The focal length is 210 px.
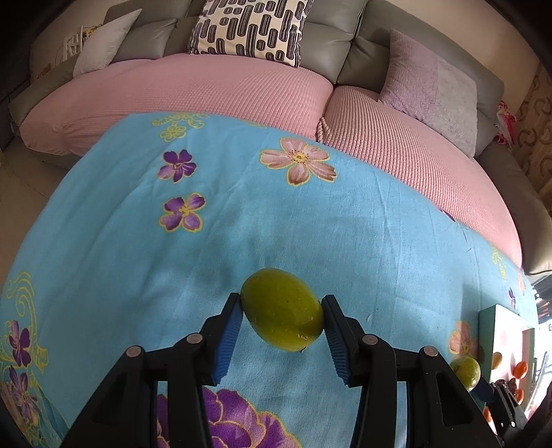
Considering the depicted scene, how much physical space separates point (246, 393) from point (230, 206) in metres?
0.15

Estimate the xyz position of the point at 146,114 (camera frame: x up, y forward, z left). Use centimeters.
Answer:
(19.9, 23.5, 20.6)

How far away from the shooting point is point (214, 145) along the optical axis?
0.711 ft

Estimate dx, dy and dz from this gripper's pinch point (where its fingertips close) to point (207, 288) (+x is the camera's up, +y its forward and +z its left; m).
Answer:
(0.001, 0.017, 0.053)

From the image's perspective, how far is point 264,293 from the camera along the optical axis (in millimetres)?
100

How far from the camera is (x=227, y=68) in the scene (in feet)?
1.25

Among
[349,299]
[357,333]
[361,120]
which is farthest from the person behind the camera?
[361,120]

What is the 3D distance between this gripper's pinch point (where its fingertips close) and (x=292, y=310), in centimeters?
3.6

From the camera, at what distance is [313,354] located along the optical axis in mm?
140

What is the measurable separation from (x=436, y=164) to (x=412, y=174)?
0.11 metres

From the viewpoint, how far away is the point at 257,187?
20.0 centimetres

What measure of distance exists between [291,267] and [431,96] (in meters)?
0.68

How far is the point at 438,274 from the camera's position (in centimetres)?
19.9

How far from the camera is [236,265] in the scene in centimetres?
16.1

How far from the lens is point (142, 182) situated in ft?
0.57

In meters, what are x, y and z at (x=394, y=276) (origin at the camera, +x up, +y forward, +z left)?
(-0.033, 0.185, -0.113)

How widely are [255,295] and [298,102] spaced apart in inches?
16.04

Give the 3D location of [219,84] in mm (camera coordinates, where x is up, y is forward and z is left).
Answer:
(321, 328, 123)

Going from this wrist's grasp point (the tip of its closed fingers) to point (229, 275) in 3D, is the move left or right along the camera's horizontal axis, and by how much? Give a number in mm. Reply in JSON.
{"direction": "left", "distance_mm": 37}

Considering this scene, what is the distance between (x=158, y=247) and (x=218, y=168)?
0.10 m

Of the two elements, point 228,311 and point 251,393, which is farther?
point 251,393

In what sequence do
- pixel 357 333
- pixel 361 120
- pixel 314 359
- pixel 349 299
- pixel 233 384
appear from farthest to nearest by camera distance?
pixel 361 120 → pixel 349 299 → pixel 314 359 → pixel 233 384 → pixel 357 333

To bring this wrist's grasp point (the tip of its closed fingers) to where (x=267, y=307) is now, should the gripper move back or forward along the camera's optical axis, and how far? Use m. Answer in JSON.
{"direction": "back", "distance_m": 0.033}

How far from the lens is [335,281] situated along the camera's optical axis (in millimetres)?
171

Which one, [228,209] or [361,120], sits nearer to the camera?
[228,209]

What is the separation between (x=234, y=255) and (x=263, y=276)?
64 millimetres

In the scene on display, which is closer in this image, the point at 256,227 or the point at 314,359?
the point at 314,359
